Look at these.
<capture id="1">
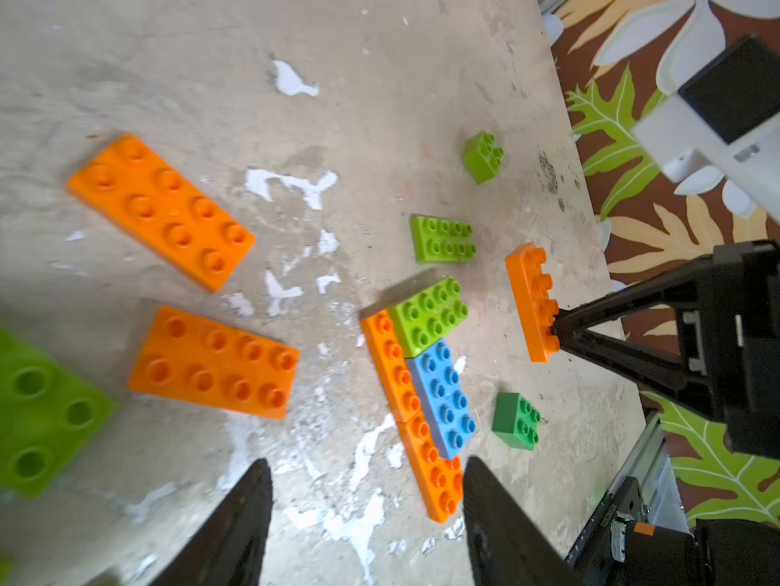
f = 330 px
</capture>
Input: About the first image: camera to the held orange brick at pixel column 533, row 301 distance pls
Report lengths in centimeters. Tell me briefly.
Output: Somewhere near 19.7 centimeters.
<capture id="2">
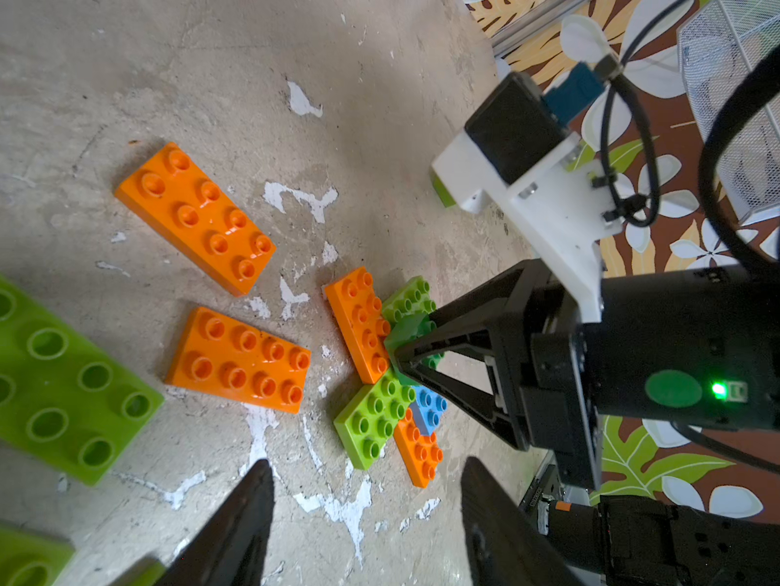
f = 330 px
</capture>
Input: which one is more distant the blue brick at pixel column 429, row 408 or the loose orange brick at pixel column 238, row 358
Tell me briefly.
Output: The blue brick, by depth.
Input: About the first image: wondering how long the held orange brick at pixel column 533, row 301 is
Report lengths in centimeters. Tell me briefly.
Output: I'd say 6.7 centimeters.
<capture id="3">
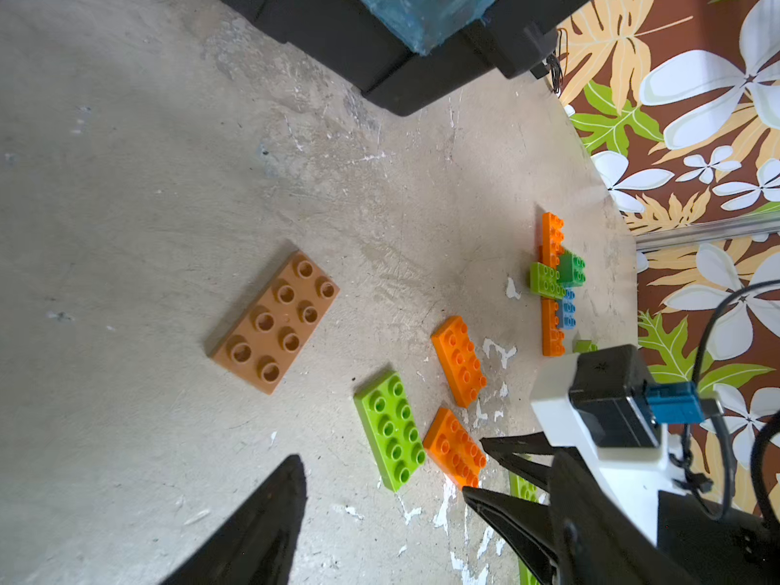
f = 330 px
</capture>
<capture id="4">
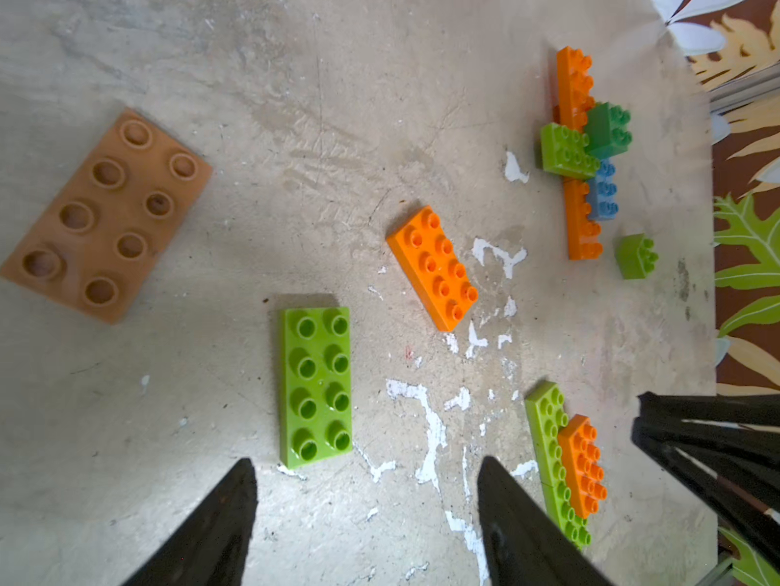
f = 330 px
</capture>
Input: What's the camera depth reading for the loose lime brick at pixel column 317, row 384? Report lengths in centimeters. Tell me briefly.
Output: Close to 14.7 centimeters.
